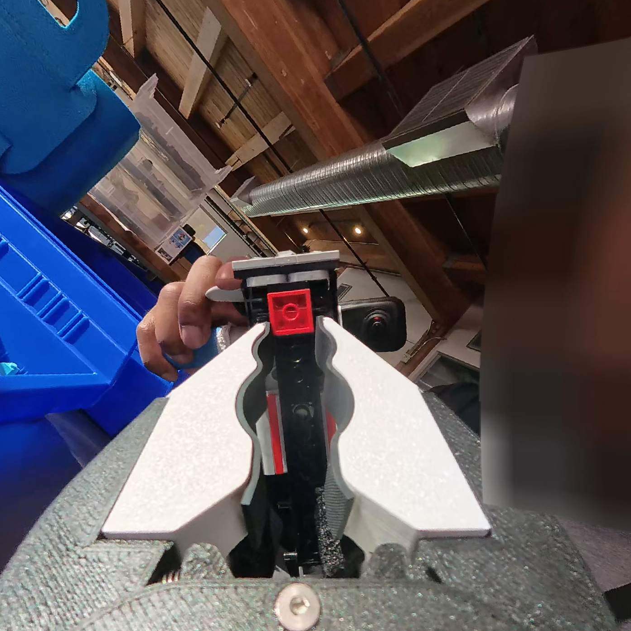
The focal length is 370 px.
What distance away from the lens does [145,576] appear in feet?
0.167

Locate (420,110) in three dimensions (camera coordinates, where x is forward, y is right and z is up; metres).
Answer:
(2.348, 0.603, 1.158)

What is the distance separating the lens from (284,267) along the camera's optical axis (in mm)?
143

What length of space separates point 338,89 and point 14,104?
3800mm

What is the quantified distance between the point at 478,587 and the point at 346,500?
0.081 ft

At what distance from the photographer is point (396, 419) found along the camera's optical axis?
0.085m

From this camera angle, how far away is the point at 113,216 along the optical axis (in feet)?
4.801

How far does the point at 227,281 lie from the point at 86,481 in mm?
146

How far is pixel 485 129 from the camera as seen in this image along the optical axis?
6.353 feet

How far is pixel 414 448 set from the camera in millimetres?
77

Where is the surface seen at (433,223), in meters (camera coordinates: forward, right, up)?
(4.579, 1.376, 1.017)

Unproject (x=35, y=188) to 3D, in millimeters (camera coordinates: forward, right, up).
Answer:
(438, -332, 144)

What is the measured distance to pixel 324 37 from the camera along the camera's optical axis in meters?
3.728

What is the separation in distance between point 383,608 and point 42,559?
54 millimetres

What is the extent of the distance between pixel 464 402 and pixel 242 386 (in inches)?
15.14

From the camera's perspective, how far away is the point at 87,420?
1.030 ft

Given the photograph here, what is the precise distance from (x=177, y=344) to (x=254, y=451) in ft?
0.539

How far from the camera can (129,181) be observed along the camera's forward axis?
1537mm
